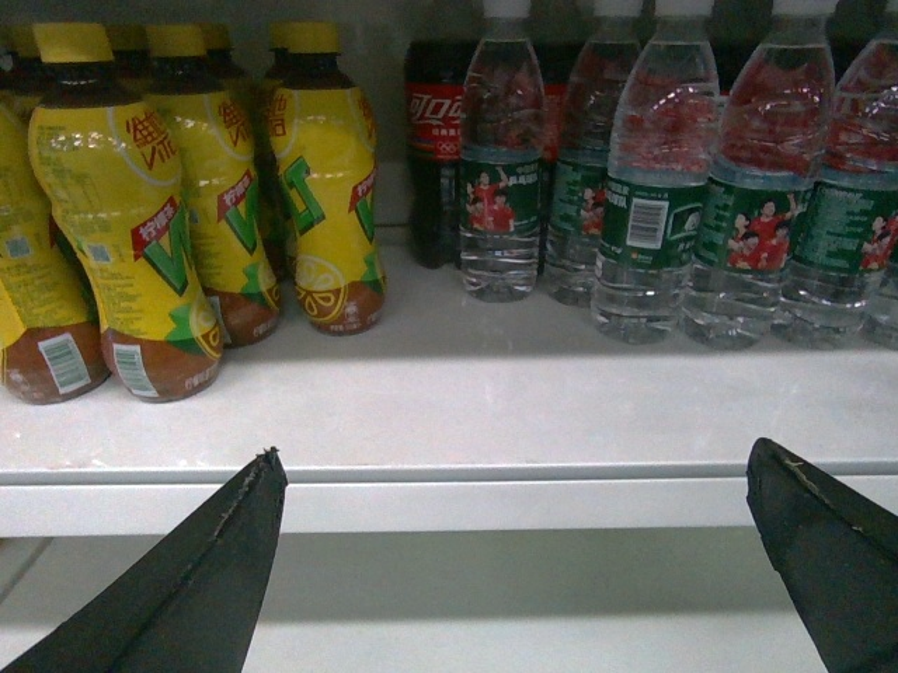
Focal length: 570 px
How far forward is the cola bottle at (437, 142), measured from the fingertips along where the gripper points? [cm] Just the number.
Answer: 40.7
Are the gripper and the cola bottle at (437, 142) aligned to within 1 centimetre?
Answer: no
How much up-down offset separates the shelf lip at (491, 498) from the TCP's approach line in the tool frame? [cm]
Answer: down: 15.0
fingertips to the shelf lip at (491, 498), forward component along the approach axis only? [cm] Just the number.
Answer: 14.4
